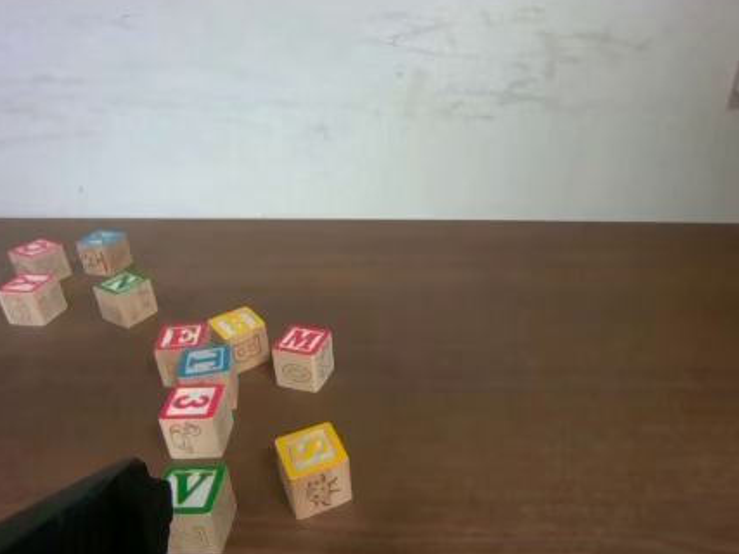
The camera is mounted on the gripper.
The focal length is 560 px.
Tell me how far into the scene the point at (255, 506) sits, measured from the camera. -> About 30.0 centimeters
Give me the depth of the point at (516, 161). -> About 58.8 centimeters
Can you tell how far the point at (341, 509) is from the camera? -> About 29.5 centimeters
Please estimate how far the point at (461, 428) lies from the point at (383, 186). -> About 33.5 centimeters
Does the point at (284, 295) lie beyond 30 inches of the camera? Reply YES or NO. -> NO
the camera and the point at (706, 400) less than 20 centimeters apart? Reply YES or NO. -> NO
